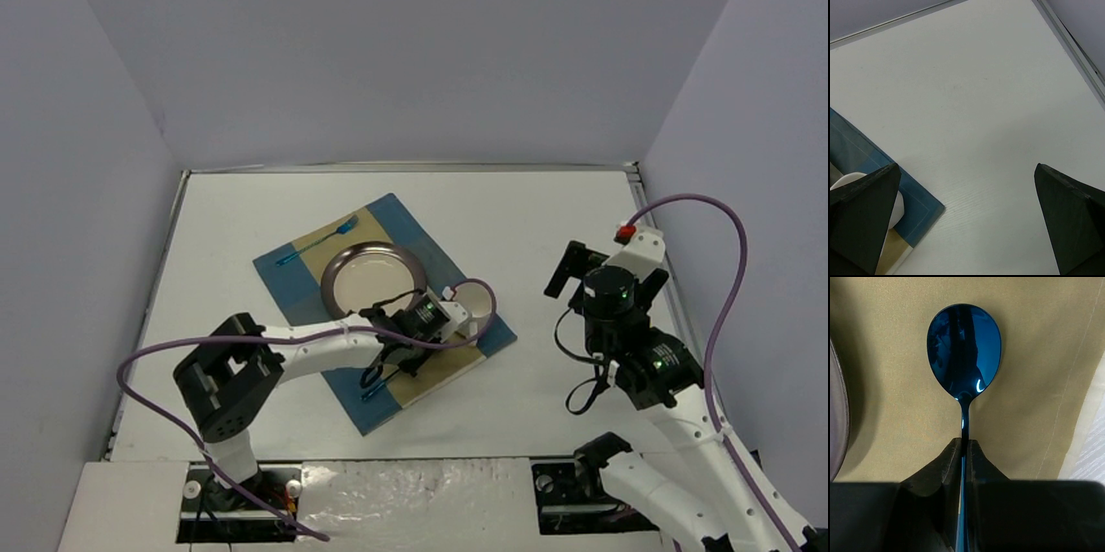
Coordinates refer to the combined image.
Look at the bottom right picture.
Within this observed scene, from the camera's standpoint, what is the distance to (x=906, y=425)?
6.14 inches

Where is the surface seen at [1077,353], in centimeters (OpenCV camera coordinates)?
(6.2, -3.4, 12.4)

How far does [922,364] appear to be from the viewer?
13.9cm

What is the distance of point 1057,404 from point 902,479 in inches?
4.91

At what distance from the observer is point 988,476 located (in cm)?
8.3

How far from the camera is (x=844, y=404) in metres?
0.132

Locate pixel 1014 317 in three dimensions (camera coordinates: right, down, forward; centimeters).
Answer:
(2.6, -5.3, 12.3)

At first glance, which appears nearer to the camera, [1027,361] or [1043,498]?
[1043,498]

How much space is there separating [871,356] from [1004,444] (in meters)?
0.103

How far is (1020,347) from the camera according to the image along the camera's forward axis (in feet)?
0.419

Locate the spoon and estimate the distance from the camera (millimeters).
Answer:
(964, 348), 115 millimeters

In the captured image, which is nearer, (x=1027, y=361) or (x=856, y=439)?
(x=1027, y=361)

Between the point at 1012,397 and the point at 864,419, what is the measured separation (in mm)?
103

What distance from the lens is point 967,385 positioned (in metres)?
0.122

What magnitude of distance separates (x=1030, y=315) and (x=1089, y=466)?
107mm

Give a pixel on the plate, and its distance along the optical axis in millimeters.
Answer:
(832, 391), 132 millimeters

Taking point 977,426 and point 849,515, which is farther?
point 977,426

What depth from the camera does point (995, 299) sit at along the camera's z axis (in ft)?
0.398

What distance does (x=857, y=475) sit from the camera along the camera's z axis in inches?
7.01
